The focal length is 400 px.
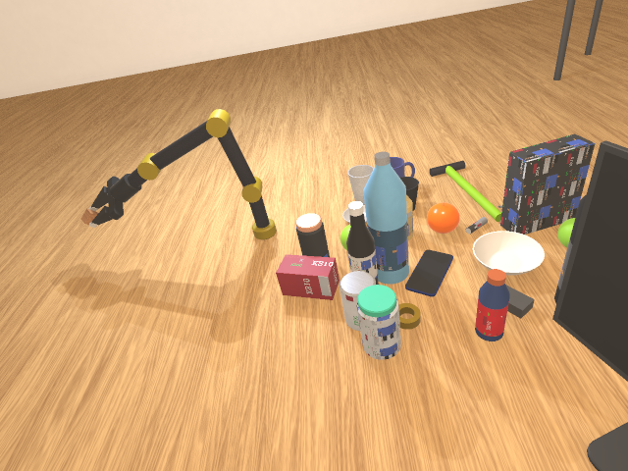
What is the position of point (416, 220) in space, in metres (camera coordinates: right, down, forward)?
(0.287, -0.043, 1.122)

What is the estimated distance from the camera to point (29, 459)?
739 millimetres

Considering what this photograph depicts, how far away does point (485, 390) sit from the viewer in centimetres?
69.9

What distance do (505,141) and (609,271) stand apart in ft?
3.196

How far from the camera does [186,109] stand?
2357 mm

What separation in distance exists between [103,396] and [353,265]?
0.586 meters

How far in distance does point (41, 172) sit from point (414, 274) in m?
1.877

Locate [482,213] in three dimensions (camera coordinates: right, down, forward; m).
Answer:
(0.460, -0.060, 1.096)

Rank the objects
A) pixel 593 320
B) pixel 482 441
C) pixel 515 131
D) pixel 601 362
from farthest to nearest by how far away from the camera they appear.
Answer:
1. pixel 515 131
2. pixel 601 362
3. pixel 482 441
4. pixel 593 320

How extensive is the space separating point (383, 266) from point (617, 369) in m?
0.454

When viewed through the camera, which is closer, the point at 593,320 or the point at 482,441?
the point at 593,320

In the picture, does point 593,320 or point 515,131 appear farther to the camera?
point 515,131

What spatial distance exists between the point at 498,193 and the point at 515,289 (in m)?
0.414

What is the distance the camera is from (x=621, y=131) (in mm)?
1315

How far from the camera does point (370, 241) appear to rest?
84.6 centimetres

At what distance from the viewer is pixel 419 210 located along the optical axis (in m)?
1.156

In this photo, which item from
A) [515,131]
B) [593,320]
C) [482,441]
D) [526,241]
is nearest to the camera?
[593,320]

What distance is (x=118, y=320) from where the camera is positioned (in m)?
1.000

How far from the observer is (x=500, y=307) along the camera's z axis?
717 mm

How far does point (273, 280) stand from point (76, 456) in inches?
20.73

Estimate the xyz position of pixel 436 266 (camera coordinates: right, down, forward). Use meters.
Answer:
(0.290, 0.073, 0.951)

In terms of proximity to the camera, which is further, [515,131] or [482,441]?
[515,131]

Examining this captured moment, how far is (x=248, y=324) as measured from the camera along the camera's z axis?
3.004ft
